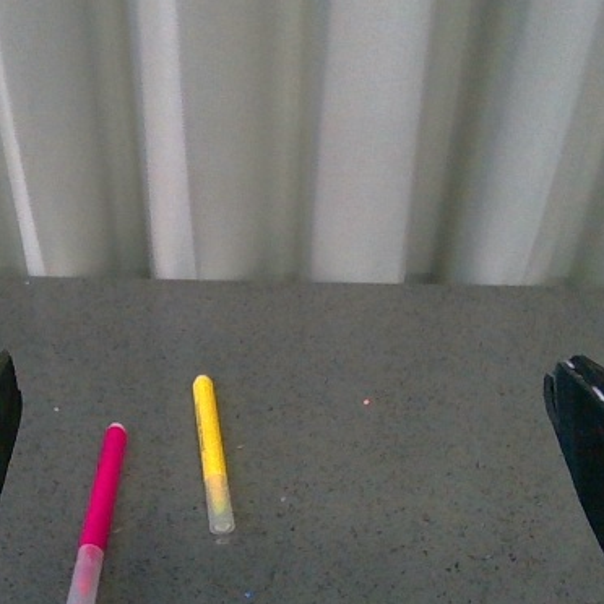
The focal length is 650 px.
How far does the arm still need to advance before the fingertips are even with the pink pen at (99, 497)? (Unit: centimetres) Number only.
19.5
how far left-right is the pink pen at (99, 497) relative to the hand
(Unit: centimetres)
left 8.6
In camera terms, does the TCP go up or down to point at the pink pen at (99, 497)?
down
